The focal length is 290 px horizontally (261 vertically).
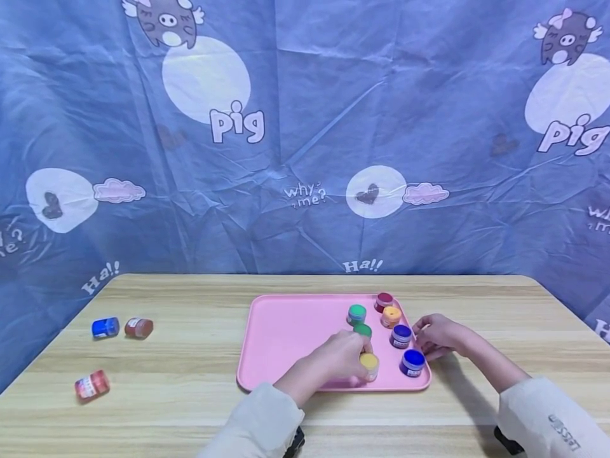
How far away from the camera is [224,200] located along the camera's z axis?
1.976ft

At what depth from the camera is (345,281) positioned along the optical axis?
2.278 feet

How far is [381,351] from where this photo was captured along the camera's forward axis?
51.6cm

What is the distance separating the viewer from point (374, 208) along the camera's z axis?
0.64 meters

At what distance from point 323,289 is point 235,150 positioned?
374mm

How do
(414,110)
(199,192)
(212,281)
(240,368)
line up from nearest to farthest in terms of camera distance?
(240,368), (414,110), (199,192), (212,281)

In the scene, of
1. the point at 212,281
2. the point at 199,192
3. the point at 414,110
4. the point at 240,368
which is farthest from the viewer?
the point at 212,281

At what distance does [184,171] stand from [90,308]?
1.191 feet

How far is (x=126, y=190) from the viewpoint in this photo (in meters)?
0.57

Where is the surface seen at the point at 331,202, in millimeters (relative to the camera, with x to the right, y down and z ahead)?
(56, -63, 627)

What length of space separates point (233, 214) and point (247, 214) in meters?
0.03

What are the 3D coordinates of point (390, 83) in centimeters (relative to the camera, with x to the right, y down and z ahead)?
(14.6, -27.6, 50.3)

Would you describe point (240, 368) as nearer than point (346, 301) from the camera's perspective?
Yes

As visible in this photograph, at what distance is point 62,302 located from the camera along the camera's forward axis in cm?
54.7

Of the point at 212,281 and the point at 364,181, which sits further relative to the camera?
the point at 212,281

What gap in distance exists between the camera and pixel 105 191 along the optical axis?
0.57 m

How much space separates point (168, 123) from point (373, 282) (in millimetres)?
550

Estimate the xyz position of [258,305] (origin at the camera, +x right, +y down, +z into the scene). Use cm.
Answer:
(-9.4, 17.1, 59.5)

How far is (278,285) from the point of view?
2.220 feet

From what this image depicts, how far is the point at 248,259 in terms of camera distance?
0.69 m

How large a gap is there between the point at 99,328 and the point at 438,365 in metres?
0.58

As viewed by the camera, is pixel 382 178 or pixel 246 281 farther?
pixel 246 281

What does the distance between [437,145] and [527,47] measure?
19.8cm
